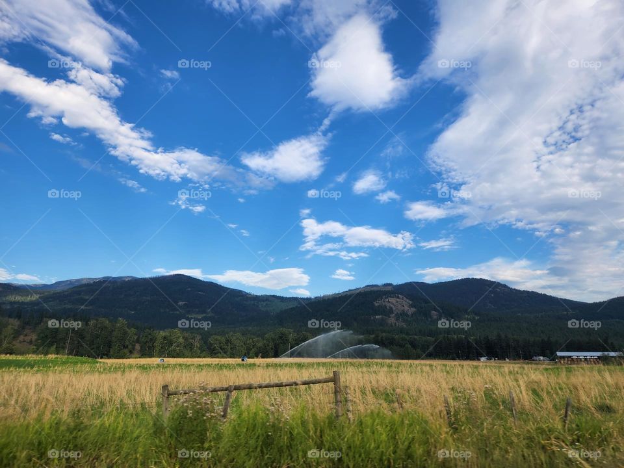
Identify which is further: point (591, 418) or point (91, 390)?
point (91, 390)

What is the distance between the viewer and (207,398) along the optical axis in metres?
8.72

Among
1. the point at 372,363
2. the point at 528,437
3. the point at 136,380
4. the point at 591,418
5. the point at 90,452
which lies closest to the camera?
the point at 90,452

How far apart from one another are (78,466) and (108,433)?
1.00 m

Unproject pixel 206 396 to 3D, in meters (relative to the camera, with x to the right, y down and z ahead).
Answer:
(-2.63, 4.05, 9.06)

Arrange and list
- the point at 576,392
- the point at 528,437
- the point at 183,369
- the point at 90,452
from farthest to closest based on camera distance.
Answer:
1. the point at 183,369
2. the point at 576,392
3. the point at 528,437
4. the point at 90,452

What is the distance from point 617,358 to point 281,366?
41419 mm

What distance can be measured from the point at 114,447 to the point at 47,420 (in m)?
1.85

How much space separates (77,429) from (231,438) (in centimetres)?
338

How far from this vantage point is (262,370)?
32.0 m

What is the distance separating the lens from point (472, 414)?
31.9ft

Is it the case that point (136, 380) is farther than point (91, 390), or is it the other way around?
point (136, 380)

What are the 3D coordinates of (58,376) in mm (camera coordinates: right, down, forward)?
(-15125, 8485, 21703)

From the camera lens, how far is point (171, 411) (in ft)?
28.9

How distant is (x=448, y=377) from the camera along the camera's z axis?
19.6 m

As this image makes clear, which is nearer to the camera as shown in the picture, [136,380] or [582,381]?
[582,381]

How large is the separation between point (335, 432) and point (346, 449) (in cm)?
54

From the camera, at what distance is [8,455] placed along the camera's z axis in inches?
270

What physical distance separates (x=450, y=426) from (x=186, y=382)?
16.3 metres

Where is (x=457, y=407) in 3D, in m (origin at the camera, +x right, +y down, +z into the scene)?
(4.24, 5.03, 10.55)

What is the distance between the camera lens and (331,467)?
7.24 metres

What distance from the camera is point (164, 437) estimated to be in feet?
26.2

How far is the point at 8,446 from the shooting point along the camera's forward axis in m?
6.94
